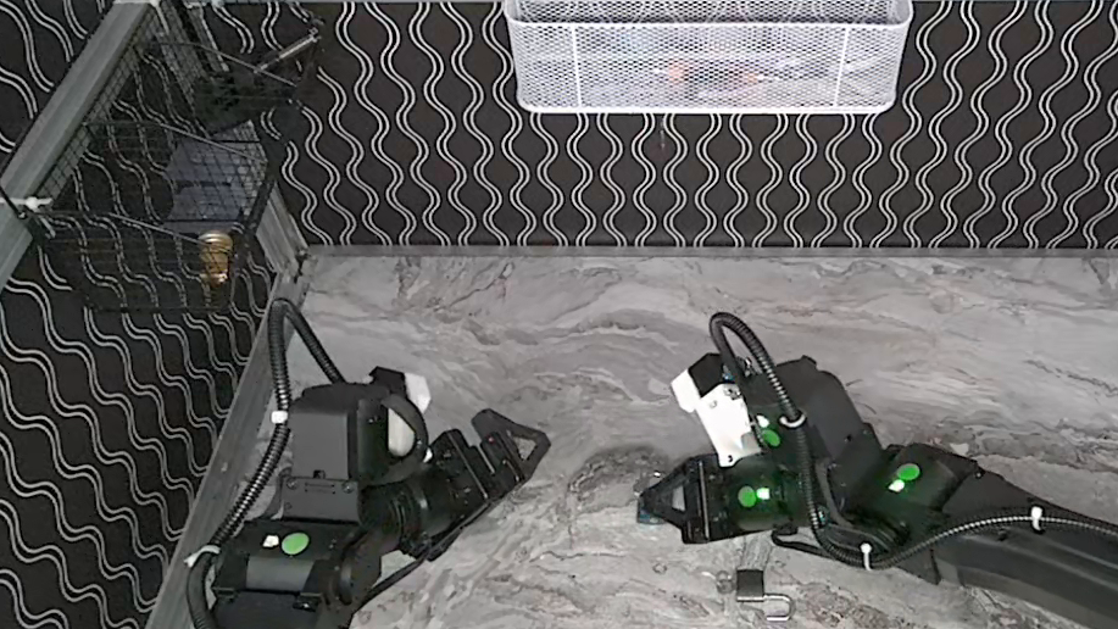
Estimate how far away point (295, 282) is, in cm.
122.9
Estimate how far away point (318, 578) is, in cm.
53.2
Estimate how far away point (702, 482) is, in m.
0.691
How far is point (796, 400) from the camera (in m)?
0.604
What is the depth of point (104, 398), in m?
0.865
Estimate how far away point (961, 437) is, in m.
1.048
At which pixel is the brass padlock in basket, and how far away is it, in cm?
(213, 246), 82.0 cm
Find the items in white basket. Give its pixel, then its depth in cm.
(676, 72), 97.5 cm
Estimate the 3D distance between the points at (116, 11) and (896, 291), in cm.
92.3
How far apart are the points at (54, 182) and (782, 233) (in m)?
0.825
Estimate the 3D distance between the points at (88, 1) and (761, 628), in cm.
88.3
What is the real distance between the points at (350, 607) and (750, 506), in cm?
28.8
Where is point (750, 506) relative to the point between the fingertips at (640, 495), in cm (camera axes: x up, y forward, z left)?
0.8, -10.0, -8.6
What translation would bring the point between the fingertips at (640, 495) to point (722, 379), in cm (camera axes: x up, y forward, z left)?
10.2, -5.8, -6.7
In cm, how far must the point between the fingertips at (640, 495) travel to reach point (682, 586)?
19.3
